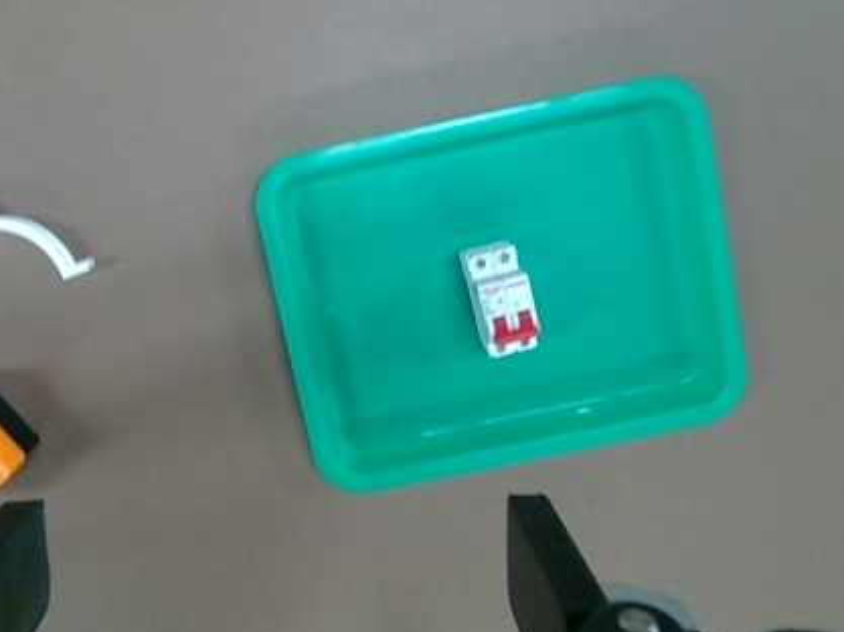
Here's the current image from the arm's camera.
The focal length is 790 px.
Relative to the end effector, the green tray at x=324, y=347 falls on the right.
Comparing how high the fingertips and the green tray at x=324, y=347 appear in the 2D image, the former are lower.
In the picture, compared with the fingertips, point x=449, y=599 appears lower.
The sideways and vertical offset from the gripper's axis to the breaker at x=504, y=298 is 0.136 metres right and 0.034 metres down.
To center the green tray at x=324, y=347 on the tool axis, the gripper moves 0.012 metres right and 0.086 metres down.
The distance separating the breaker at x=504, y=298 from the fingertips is 0.399 metres.
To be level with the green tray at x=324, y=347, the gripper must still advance 0.439 metres.
